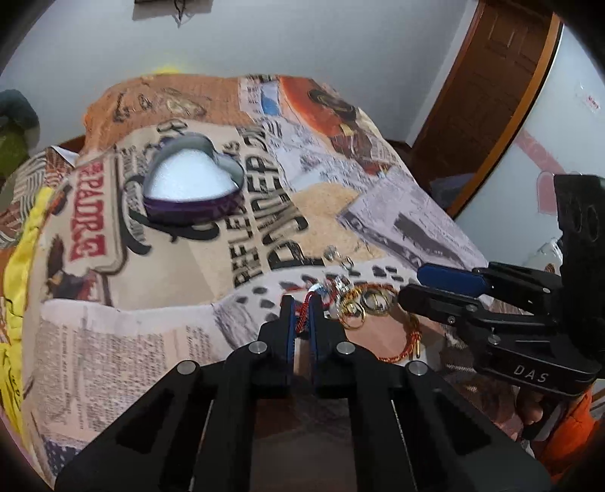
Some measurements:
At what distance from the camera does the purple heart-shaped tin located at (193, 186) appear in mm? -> The depth is 197 mm.
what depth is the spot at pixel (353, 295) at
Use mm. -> Maybe 158 mm.
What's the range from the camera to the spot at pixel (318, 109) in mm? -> Depth: 567 mm.
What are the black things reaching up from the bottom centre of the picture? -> Your gripper's fingers
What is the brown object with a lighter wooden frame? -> A door
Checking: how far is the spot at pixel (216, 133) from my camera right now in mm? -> Roughly 308 mm.
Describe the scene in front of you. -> You are looking at a surface covered with a newspaper-style printed fabric, with a purple container holding something white on it. Your black gripper is reaching toward a small pile of jewellery, including rings and a red and gold cord. Behind it are a pale wall and a brown door.
